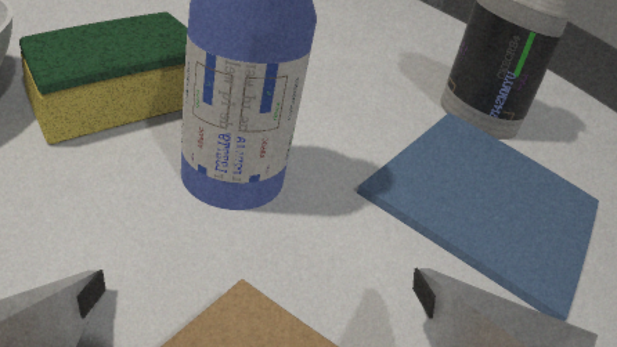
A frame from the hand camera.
In image space from the wrist cam, does the gripper go up or down toward the sponge at 104,73?
up

What horizontal-and-vertical displacement aligns the gripper with the tile at 491,210? I need it in inches. A rough figure will do.
4 inches to the right, 0 inches up

gripper-frame offset to the bottle at 509,39? I need it in inches. A rough figure will do.
5 inches to the right, 3 inches up, 5 inches forward

how much to nudge the hand left or right for the sponge at 104,73
I need it in inches. A rough figure will do.
3 inches to the left

How far in front of the tool tip does the sponge at 104,73 sit along the gripper's axis, ignoring sideways offset? I need it in inches. A rough figure will do.
3 inches

Please report the left/right offset of the spot at 601,183 from the gripper. I need it in inches. A rough figure will do.
9 inches to the right

can u tell if the spot at 129,210 is left or right of gripper
left

Robot, how far forward along the tool axis is the tile at 491,210 from your fingertips? I need it in inches. A rough figure will do.
3 inches

